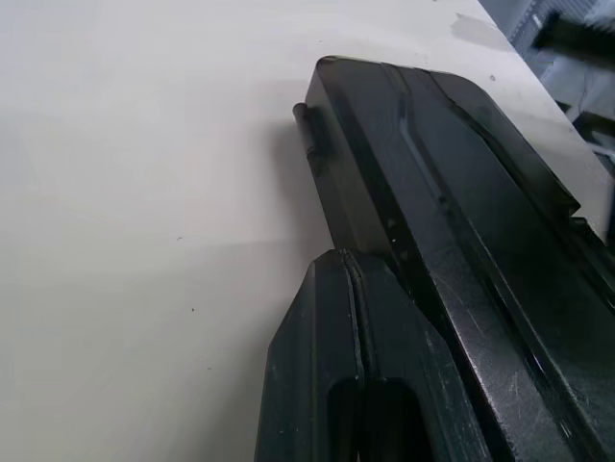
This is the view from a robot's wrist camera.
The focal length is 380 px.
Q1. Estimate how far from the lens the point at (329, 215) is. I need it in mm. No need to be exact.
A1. 121 millimeters

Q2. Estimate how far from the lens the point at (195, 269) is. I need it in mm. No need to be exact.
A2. 99 millimeters

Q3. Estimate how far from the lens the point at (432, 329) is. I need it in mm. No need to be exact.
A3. 67 millimeters

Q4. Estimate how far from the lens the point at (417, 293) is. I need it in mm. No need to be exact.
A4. 83 millimeters

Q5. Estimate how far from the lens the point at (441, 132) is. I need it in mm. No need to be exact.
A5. 126 millimeters

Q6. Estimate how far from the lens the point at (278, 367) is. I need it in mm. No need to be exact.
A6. 62 millimeters

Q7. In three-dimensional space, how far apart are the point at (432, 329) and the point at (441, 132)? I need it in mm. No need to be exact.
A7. 81 millimeters

